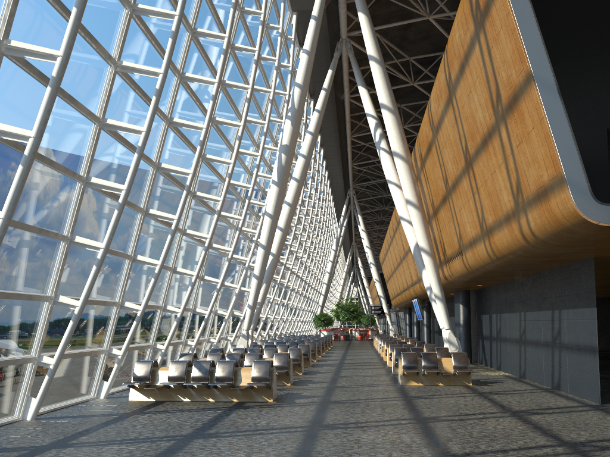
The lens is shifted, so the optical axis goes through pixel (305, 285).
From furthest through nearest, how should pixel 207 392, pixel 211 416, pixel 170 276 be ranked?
1. pixel 170 276
2. pixel 207 392
3. pixel 211 416

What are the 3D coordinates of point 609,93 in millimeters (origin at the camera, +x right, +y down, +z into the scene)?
(7731, -4870, 13324)

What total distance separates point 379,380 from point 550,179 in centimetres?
880

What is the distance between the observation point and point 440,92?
42.1ft

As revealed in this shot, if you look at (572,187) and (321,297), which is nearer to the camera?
(572,187)

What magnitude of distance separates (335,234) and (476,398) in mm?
49941

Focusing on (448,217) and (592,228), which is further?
(448,217)

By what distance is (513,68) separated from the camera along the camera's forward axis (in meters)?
8.26

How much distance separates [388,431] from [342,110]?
26862 millimetres

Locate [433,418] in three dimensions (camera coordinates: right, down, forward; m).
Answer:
(2.28, 2.35, 9.27)

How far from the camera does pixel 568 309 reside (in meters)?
12.3

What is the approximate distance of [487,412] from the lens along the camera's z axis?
984 cm

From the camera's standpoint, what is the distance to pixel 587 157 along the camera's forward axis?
13.3m

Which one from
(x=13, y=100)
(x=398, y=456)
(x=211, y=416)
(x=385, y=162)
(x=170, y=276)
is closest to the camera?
(x=398, y=456)

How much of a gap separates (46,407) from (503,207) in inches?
388

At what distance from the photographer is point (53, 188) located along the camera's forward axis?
8.87m

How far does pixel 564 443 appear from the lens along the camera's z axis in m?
7.30

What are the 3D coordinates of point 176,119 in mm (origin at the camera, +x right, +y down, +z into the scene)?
(-3022, -3902, 12363)

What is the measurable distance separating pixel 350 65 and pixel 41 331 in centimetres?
2640

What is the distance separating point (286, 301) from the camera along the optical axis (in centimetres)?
3356

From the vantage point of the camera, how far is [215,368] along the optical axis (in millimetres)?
11831

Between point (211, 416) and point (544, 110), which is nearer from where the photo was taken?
point (544, 110)

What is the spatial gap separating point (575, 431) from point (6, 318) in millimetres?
9177
